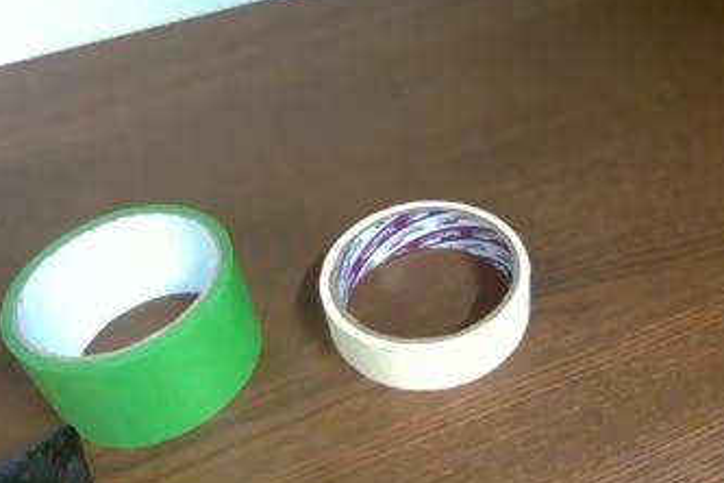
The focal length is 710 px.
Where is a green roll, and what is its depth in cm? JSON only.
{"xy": [135, 392], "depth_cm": 25.6}
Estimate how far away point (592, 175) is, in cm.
38.7
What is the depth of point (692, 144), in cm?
40.1
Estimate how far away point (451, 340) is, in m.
0.273
